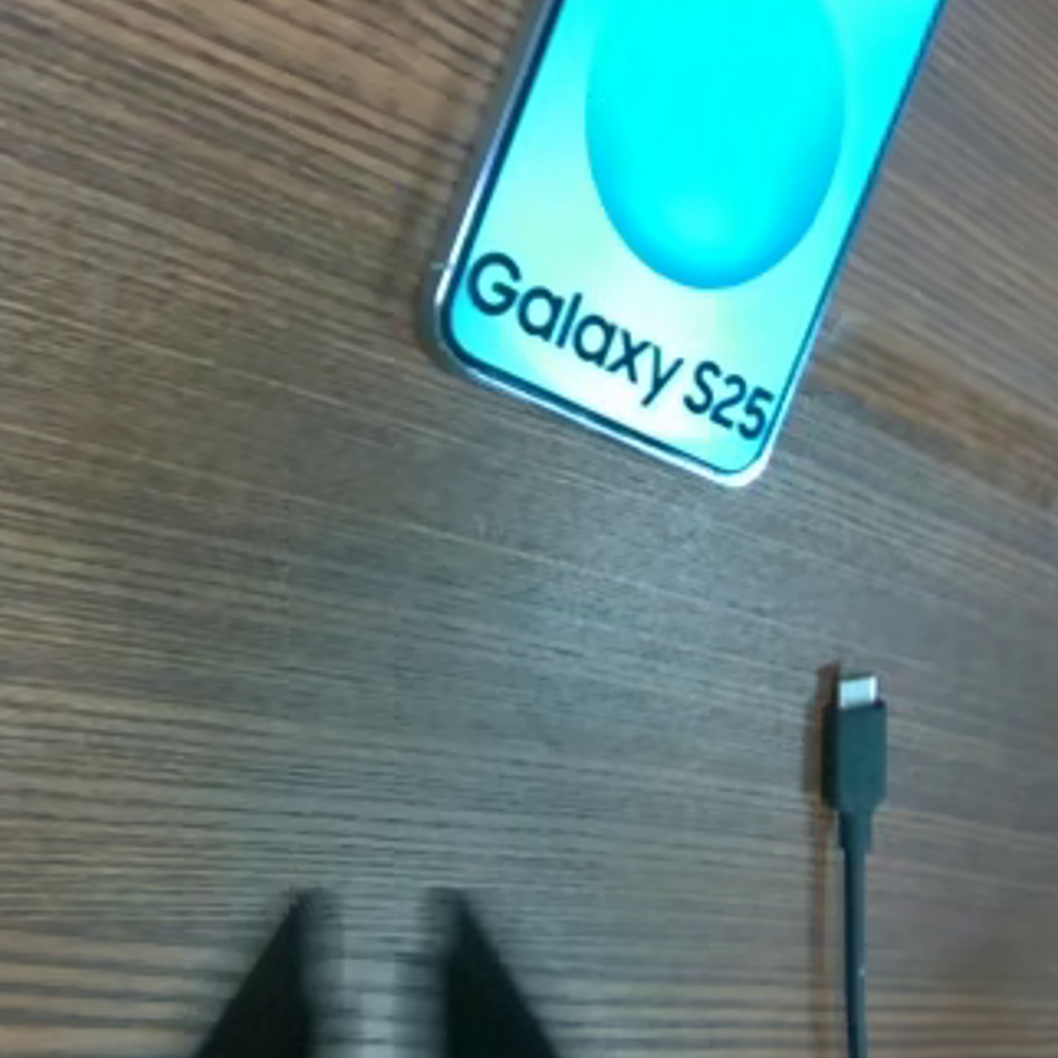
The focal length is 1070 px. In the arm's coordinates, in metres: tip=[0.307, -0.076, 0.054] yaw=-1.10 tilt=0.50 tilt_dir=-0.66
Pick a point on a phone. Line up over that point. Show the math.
Phone: at (704, 90)
Where the gripper would land: (180, 689)
Offset right in the picture ≈ 0.082 m
Offset up in the picture ≈ 0.086 m
Picture right, in the arm's axes = (cos(yaw), sin(yaw)) = (cos(-1.10), sin(-1.10)) = (0.454, -0.891)
Picture up, in the arm's axes = (-sin(yaw), cos(yaw)) = (0.891, 0.454)
Move = offset right * picture right + offset up * picture up = 0.082 * (0.454, -0.891) + 0.086 * (0.891, 0.454) = (0.114, -0.034) m
New position = tip + move = (0.307, -0.076) + (0.114, -0.034) = (0.421, -0.110) m
Length of the move = sqrt(0.114^2 + (-0.034)^2) = 0.119 m
Lined up before moving (within 0.02 m)? 0.119 >= 0.02, so no
